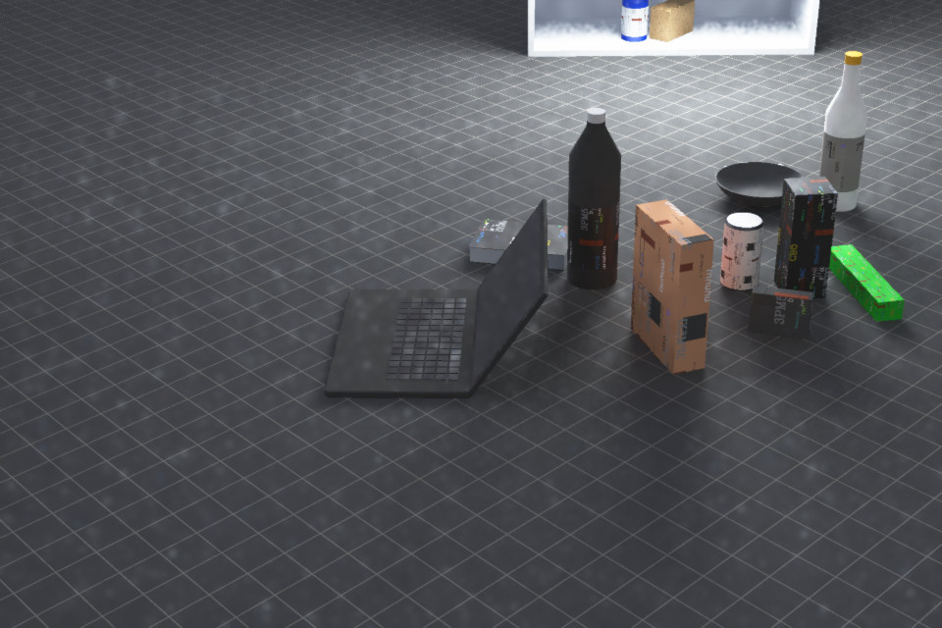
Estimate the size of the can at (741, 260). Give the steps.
True span: about 13.3 cm
Opposite edges: (739, 291), (745, 213)
Span in the image = sqrt((745 - 739)^2 + (291 - 213)^2) = 78 px
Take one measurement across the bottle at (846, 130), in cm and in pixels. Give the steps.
True span: about 7.4 cm
Opposite edges: (825, 128), (864, 133)
Span in the image = sqrt((864 - 825)^2 + (133 - 128)^2) = 39 px
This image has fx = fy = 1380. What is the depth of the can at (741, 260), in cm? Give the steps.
Distance from the camera = focal length * true span / span in the image = 1380 * 13.3 / 78 = 235.3 cm
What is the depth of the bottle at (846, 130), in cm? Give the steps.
Distance from the camera = focal length * true span / span in the image = 1380 * 7.4 / 39 = 261.8 cm
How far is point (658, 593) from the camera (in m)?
1.704
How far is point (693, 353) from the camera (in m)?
2.144
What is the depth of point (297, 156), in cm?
295.6
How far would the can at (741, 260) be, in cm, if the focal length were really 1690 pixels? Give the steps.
Distance from the camera = focal length * true span / span in the image = 1690 * 13.3 / 78 = 288.2 cm
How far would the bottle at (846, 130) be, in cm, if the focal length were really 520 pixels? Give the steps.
Distance from the camera = focal length * true span / span in the image = 520 * 7.4 / 39 = 98.7 cm
